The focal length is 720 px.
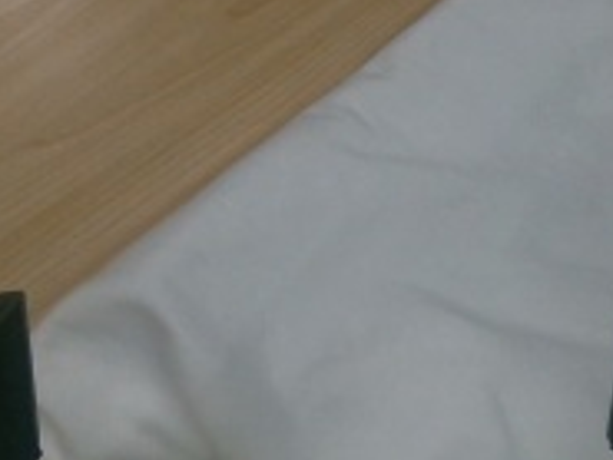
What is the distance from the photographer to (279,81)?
0.847ft

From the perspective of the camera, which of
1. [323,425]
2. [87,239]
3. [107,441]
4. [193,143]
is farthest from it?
[193,143]

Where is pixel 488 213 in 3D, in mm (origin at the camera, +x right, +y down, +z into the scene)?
(58, -5, 238)

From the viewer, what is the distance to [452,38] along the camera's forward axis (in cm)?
26.4

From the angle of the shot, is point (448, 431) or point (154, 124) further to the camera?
point (154, 124)

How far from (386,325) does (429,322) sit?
1.3 centimetres

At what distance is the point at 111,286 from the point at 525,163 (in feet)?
0.495

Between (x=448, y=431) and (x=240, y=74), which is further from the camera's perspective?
(x=240, y=74)

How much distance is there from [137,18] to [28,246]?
0.339 ft

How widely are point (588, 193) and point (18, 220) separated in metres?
0.184

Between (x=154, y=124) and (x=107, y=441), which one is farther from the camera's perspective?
(x=154, y=124)

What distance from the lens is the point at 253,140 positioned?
0.242 m

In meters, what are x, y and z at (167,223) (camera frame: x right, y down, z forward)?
(-0.036, -0.002, 0.185)

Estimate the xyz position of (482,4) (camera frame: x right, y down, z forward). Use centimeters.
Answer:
(6.3, -8.1, 27.3)

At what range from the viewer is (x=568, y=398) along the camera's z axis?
0.675 ft

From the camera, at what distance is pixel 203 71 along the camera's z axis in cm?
25.6

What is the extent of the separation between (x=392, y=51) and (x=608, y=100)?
0.272 ft

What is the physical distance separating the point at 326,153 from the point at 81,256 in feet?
0.260

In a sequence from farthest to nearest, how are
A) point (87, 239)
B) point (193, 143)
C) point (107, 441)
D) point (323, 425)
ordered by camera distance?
point (193, 143) > point (87, 239) > point (323, 425) > point (107, 441)

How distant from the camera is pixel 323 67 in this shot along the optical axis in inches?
10.43

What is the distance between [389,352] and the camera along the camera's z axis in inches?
8.10

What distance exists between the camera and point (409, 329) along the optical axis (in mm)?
211

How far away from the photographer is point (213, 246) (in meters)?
0.186
